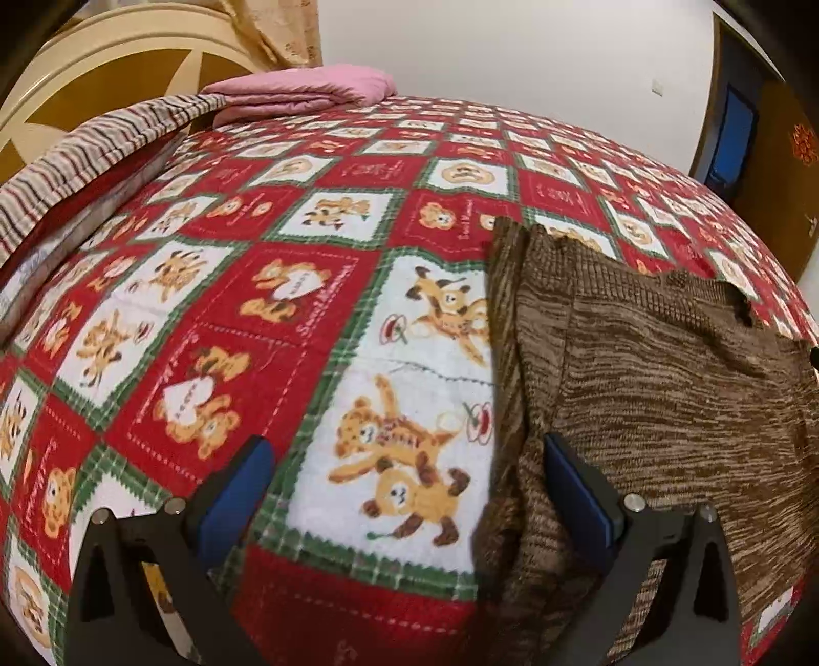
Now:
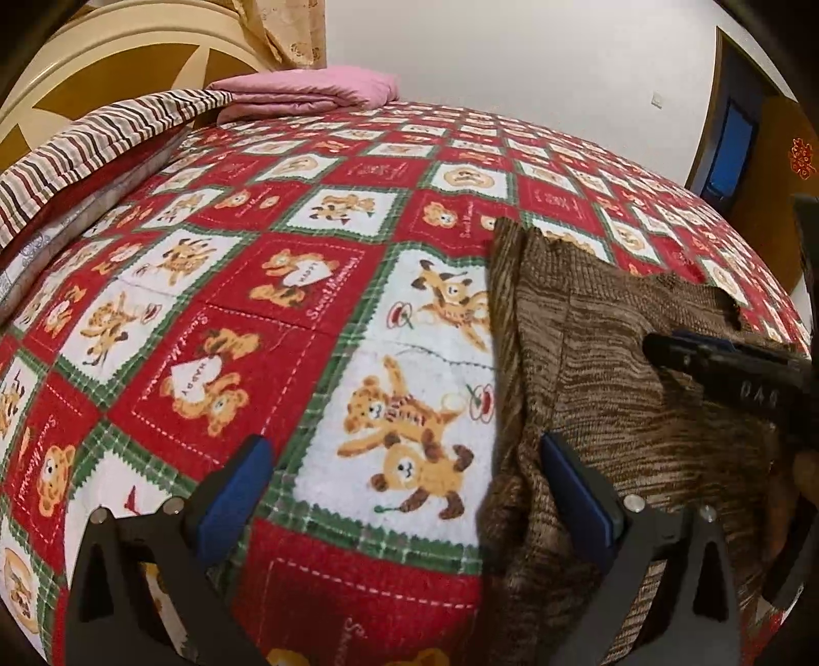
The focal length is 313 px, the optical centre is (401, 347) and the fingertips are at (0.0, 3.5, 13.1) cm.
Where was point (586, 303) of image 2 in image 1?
[591, 305]
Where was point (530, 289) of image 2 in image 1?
[532, 293]
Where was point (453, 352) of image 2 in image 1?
[449, 367]
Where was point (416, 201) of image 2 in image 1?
[412, 201]
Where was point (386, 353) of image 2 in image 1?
[378, 371]
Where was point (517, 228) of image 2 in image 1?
[517, 227]
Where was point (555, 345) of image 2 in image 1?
[556, 354]
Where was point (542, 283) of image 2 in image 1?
[545, 285]
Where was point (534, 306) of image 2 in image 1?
[535, 313]
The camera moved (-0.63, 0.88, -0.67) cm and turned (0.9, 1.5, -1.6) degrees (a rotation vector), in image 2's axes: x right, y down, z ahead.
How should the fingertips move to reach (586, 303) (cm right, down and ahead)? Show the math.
In image 1: (591, 305)
Lens distortion: too large to triangulate
Estimated depth ≈ 15.2 cm
Right of the camera ≈ 10.4 cm
Down from the camera ≈ -2.5 cm
From the fingertips = (right, down, depth) - fingertips = (10.4, -2.5, 15.2) - (0.0, 3.5, 13.1) = (10.4, -6.0, 2.1) cm
Between the fingers? no
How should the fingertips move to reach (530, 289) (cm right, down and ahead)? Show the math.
In image 1: (532, 293)
Lens distortion: too large to triangulate
Estimated depth ≈ 15.5 cm
Right of the camera ≈ 6.9 cm
Down from the camera ≈ -3.1 cm
From the fingertips = (right, down, depth) - fingertips = (6.9, -3.1, 15.5) - (0.0, 3.5, 13.1) = (6.9, -6.6, 2.4) cm
Between the fingers? no
